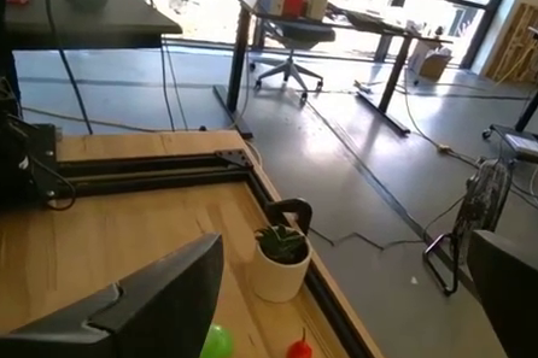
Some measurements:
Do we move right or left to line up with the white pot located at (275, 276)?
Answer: left
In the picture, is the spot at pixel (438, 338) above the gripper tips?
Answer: no
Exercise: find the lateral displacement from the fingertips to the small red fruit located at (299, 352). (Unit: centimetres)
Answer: 3.0 centimetres left
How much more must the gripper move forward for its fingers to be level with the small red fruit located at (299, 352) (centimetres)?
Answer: ~25.8 centimetres
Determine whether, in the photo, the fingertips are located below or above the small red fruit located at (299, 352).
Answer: above
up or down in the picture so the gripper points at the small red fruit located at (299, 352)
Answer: down
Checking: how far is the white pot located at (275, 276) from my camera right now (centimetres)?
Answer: ~50.6 centimetres
